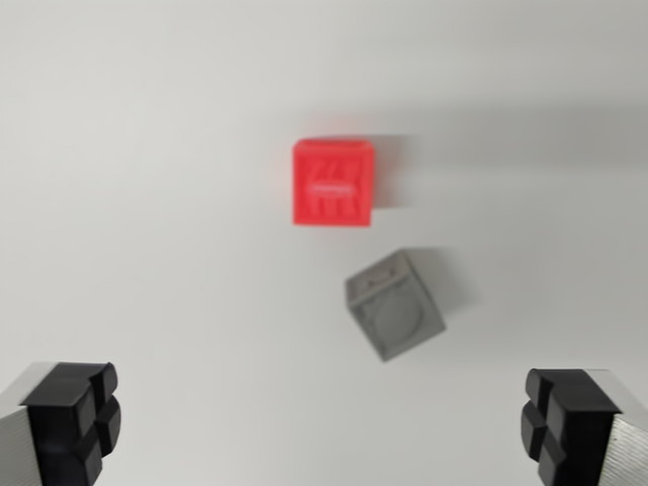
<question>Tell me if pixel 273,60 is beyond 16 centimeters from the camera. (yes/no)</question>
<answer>Yes</answer>
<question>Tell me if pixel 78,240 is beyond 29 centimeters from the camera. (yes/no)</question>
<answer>Yes</answer>
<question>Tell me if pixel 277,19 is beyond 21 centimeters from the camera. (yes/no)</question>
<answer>Yes</answer>
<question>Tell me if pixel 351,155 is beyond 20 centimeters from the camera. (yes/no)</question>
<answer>Yes</answer>
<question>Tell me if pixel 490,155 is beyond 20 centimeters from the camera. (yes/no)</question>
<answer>Yes</answer>
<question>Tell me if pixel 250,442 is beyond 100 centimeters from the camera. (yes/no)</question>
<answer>No</answer>
